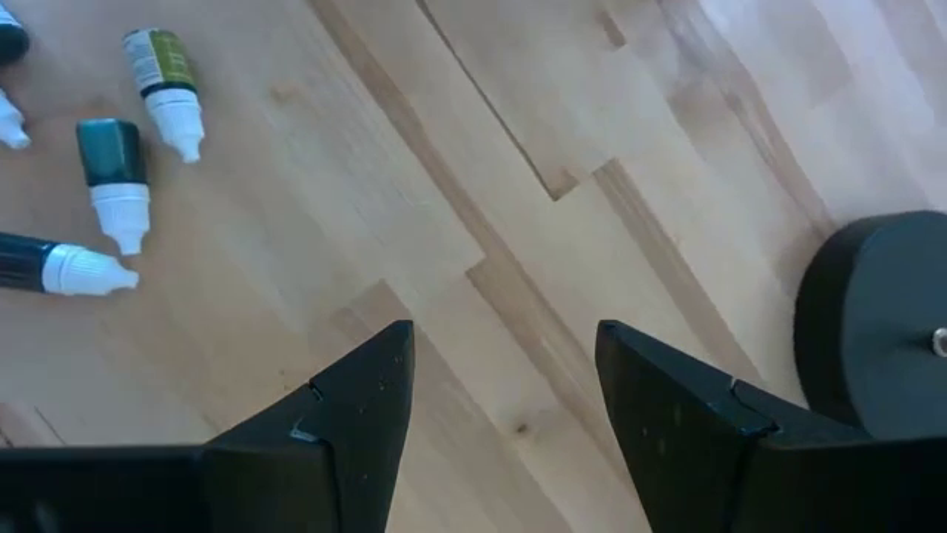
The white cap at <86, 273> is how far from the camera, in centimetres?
Estimated at 16.6 centimetres.
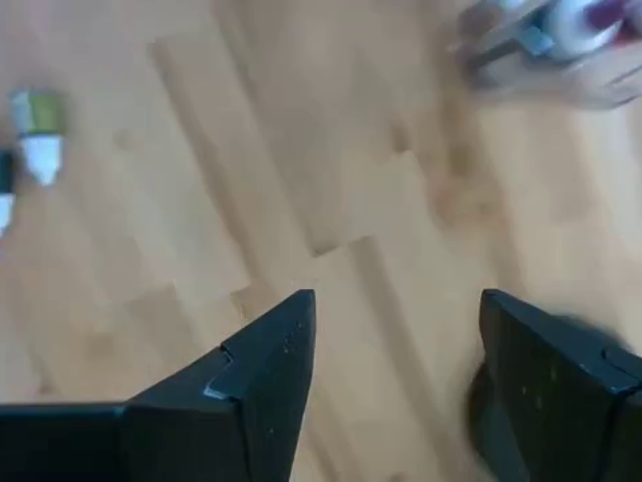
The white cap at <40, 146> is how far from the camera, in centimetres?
Estimated at 22.6 centimetres.
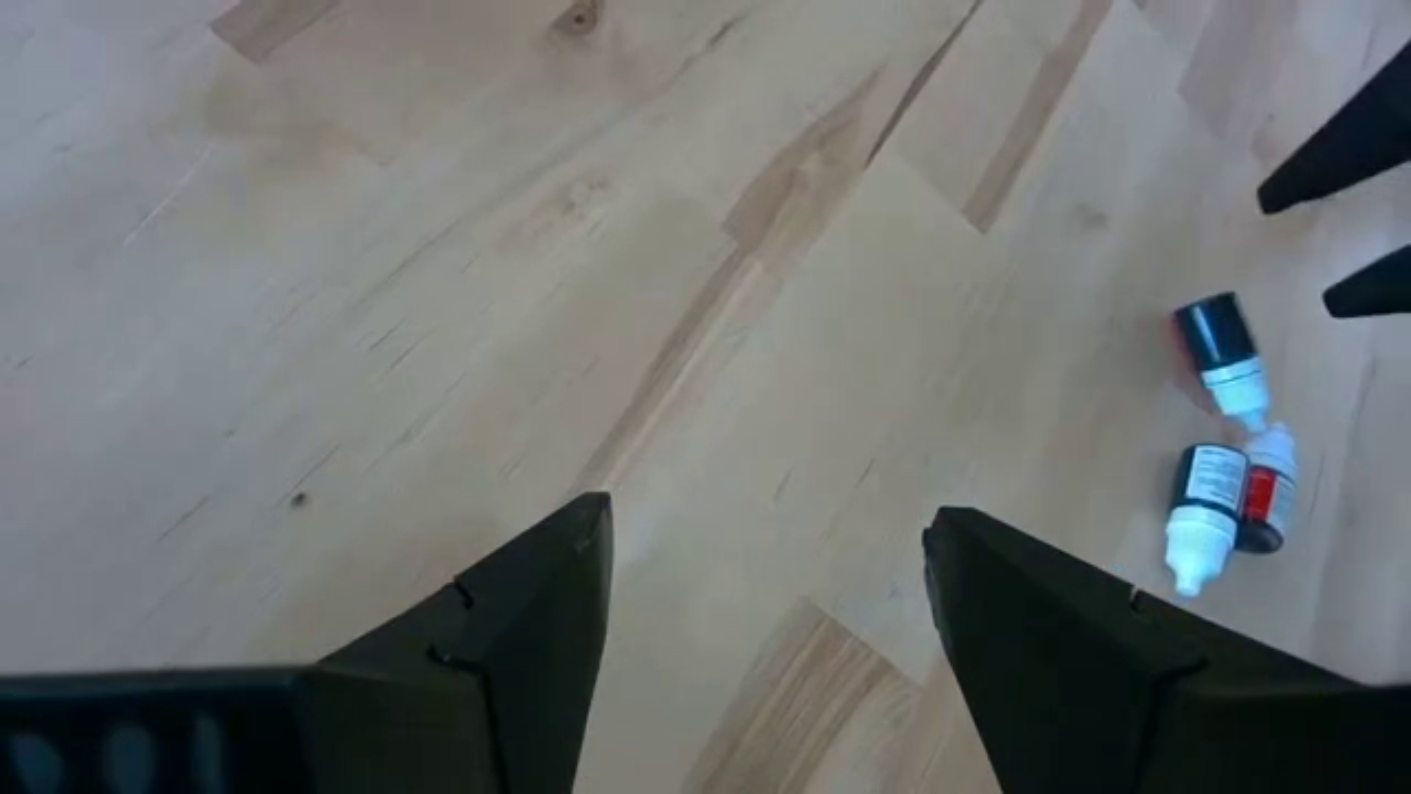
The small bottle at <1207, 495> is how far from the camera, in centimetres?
Estimated at 21.6 centimetres.
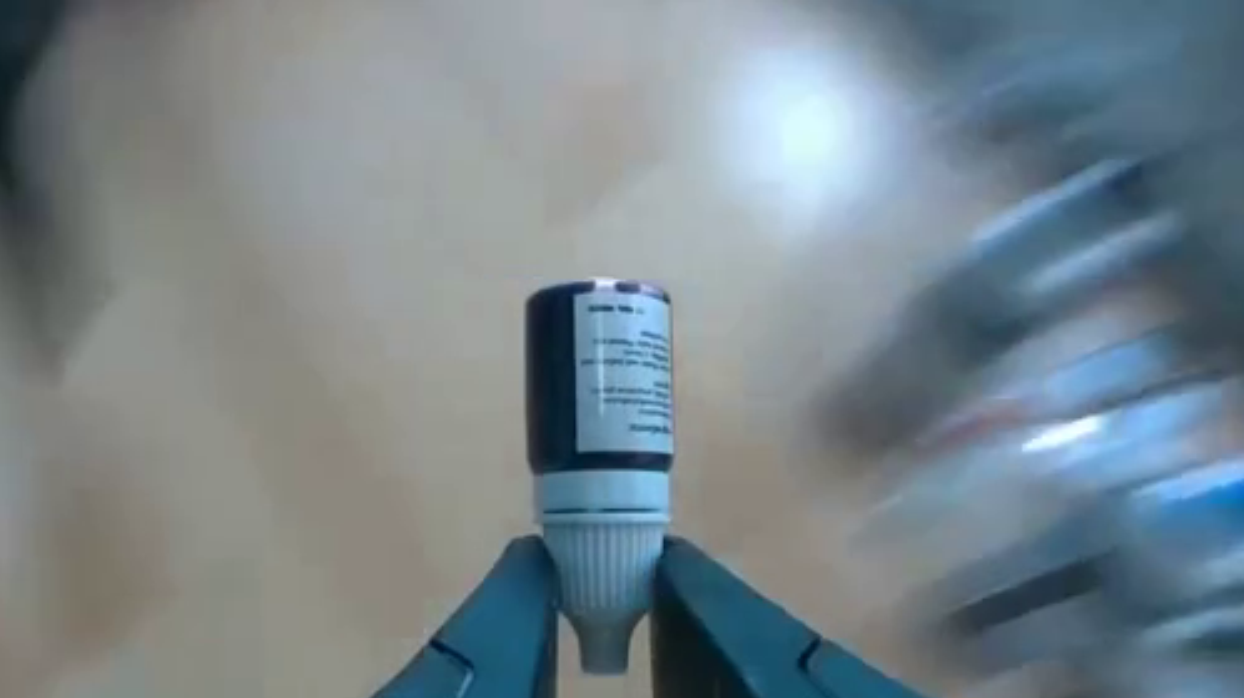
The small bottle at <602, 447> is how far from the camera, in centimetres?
Estimated at 9.3 centimetres.
